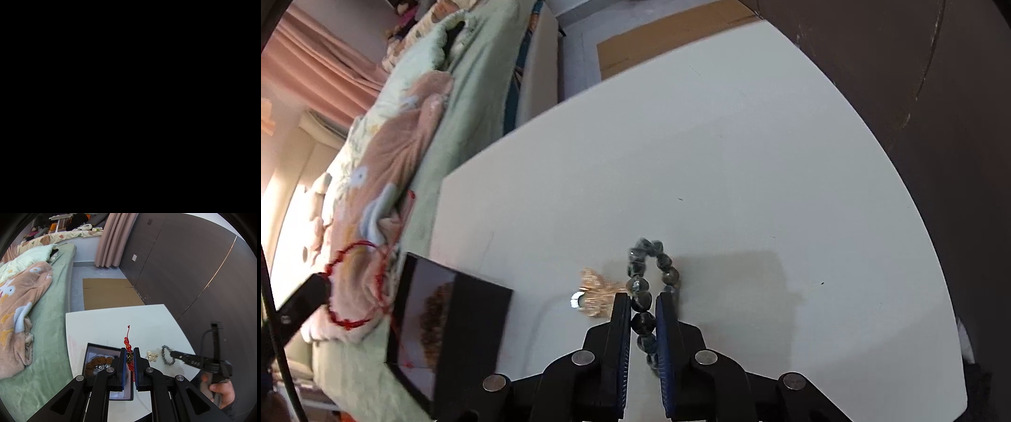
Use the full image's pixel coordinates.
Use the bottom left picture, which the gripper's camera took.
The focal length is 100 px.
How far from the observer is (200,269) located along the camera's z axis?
1.639ft

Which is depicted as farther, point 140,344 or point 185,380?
point 140,344

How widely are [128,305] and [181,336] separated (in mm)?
776

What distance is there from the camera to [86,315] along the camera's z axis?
0.303 metres

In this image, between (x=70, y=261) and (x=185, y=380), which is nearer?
(x=185, y=380)

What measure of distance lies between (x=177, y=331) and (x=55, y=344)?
44.8cm

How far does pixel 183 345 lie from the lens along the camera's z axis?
0.355 metres

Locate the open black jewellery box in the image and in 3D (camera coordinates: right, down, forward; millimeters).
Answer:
(103,348), at (-58, 52, 210)

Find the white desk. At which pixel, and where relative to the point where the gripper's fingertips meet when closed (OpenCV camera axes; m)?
(113, 322), offset (-0.053, -0.043, 0.190)

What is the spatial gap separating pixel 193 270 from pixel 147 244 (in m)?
0.679

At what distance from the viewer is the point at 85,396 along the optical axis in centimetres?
5.0

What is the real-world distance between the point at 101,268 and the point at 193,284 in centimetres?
143.9

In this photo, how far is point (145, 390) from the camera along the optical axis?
0.206ft

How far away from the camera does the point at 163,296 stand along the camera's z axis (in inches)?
35.17

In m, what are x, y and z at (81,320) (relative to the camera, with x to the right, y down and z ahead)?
(-0.151, -0.014, 0.285)

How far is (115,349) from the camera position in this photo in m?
0.214

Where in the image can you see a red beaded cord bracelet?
(127, 343)

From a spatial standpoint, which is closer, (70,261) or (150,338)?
(150,338)

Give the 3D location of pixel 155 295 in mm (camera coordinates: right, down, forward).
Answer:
(275, -309, 977)

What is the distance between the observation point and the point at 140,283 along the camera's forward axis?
116.2cm
